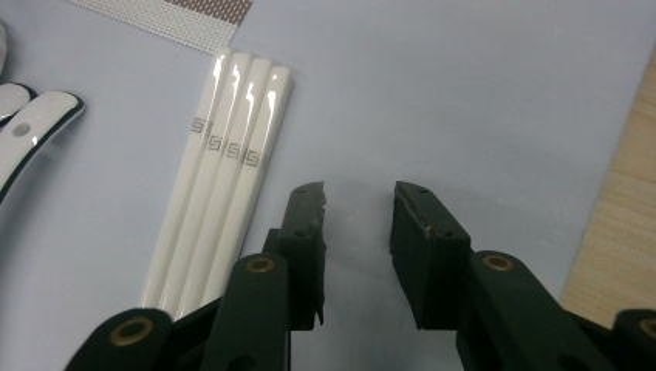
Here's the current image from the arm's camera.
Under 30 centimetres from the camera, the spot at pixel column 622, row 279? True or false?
true
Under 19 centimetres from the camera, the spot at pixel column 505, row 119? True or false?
true
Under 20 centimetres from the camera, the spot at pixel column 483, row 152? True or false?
true
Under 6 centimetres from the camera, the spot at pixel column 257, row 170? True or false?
false
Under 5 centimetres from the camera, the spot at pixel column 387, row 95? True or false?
false
